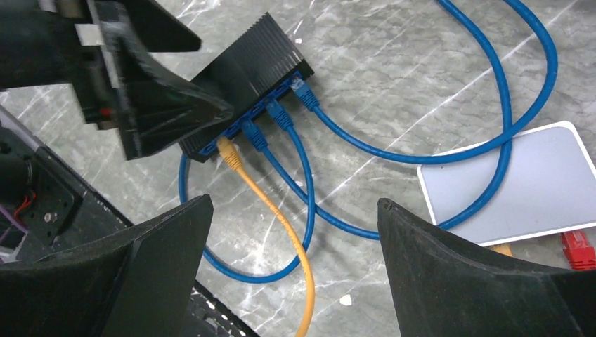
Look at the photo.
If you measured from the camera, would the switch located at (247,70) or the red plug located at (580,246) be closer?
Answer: The red plug is in front.
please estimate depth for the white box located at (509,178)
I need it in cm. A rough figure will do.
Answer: It's about 20 centimetres away.
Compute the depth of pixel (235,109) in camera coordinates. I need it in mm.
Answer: It's roughly 272 millimetres from the lens.
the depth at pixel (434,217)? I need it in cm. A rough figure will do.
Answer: 21 centimetres or so.
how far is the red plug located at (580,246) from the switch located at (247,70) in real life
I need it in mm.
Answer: Approximately 277 millimetres.
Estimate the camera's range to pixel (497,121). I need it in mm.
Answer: Approximately 235 millimetres.
